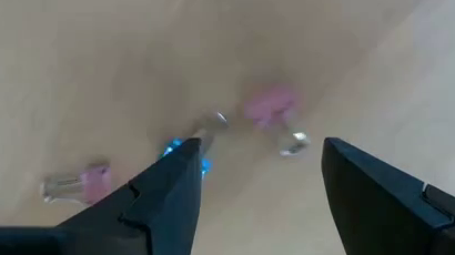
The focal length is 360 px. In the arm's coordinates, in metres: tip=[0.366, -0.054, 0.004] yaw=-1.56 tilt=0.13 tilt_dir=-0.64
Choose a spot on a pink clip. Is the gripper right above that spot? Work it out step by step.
Pink clip: at (272, 105)
Where the gripper would land: (246, 136)
Error right in the picture: about 0.008 m
Error up in the picture: about 0.011 m
Picture right, in the arm's axes = (cos(yaw), sin(yaw)) = (cos(-1.56), sin(-1.56)) = (0.011, -1.000)
Picture up, in the arm's axes = (-sin(yaw), cos(yaw)) = (1.000, 0.011)
Move = error right * picture right + error up * picture up = 0.008 * (0.011, -1.000) + 0.011 * (1.000, 0.011) = (0.011, -0.008) m
Goal = tip + move = (0.366, -0.054) + (0.011, -0.008) = (0.377, -0.062) m
Distance to move = sqrt(0.011^2 + (-0.008)^2) = 0.014 m
Lined up (within 0.02 m)? 0.014 < 0.02, so yes
